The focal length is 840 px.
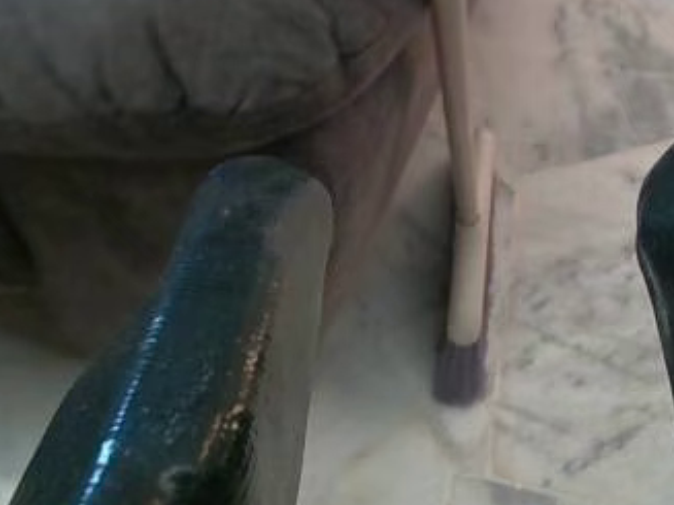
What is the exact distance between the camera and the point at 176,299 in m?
0.071

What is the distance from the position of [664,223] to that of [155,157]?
287 mm

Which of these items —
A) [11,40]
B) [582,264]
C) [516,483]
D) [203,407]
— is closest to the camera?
[203,407]

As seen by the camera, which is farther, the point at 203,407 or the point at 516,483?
the point at 516,483

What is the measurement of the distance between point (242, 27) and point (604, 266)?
67.5 centimetres

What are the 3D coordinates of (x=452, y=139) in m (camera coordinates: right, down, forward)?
(0.076, -0.075, 0.546)

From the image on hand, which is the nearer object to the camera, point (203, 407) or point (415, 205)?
point (203, 407)

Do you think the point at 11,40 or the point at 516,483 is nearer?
the point at 11,40

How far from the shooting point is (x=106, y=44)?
31.0cm

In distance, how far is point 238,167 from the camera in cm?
9.5

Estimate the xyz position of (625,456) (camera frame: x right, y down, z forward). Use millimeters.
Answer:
(269, 189, 786)

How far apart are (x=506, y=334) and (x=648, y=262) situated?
0.774 meters

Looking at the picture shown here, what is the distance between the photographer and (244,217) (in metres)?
0.083

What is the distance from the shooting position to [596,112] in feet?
3.335

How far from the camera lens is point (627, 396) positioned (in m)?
0.817

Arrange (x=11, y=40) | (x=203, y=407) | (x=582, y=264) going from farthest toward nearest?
(x=582, y=264), (x=11, y=40), (x=203, y=407)

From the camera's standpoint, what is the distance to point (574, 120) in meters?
1.007

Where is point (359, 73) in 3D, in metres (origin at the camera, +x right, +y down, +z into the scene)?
(0.009, -0.074, 0.344)

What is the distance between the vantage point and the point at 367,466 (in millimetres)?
788

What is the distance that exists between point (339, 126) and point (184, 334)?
0.312 metres

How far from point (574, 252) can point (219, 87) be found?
66.6 cm

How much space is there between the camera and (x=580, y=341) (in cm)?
84.9

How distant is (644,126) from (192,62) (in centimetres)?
82.1
